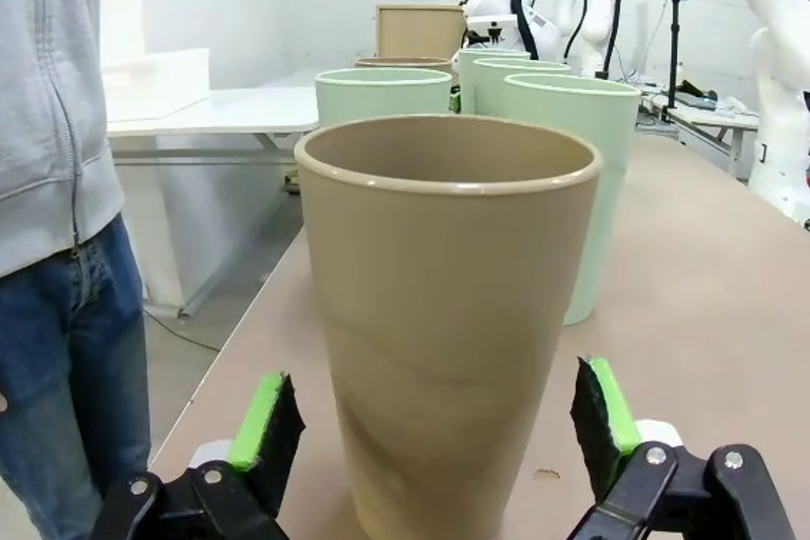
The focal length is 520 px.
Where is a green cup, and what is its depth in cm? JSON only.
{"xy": [350, 93], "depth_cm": 28.9}
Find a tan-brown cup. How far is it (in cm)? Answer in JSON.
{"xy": [446, 222], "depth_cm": 11.0}
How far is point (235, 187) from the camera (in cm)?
255.4
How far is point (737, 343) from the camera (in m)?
0.302
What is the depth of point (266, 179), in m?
2.958
